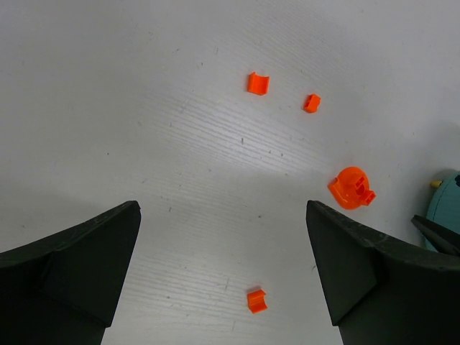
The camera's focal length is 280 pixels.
**Question:** Would the smaller orange brick at pixel 313,100 sit on the right once the photo is rotated through 180 degrees?
**Answer:** no

**Question:** Which half, bottom or top, does the small orange lego at pixel 348,187 occupy after the frame is given a three-quarter turn clockwise?
**Answer:** top

**Question:** For the smaller orange brick at pixel 313,100 to be kept by the crop, which half of the frame should be trimmed off, left or right?
**Answer:** left

